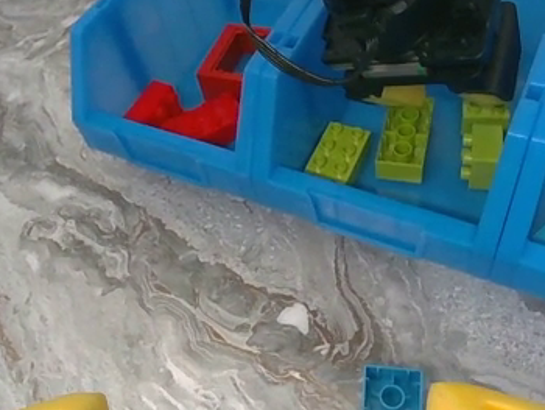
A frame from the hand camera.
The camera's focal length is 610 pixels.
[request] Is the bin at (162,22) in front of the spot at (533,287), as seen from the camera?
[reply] No
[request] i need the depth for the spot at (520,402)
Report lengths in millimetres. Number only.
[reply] 84
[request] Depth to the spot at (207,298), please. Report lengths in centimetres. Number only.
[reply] 40.3
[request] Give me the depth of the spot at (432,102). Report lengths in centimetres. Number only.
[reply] 43.5
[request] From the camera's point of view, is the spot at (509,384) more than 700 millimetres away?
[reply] No
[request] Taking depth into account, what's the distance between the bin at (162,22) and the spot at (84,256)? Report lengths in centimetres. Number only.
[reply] 19.3
